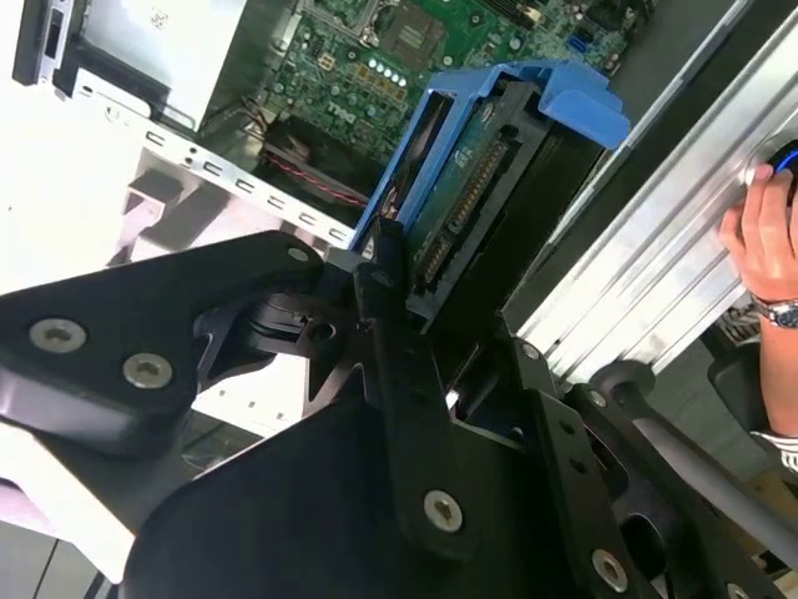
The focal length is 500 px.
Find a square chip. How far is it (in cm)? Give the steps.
Location: (414, 34)
Edges: (390, 24), (435, 47)
Apparent size = √((435 − 390)² + (47 − 24)²) = 51 px
Real size ≈ 4.2 cm
Depth = focal length × real size / apparent size = 500 × 4.2 / 51 = 41.2 cm
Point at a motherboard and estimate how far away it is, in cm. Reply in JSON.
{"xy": [355, 69], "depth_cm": 42.2}
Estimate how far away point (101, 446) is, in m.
0.064
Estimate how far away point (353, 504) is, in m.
0.068
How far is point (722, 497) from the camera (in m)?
0.543
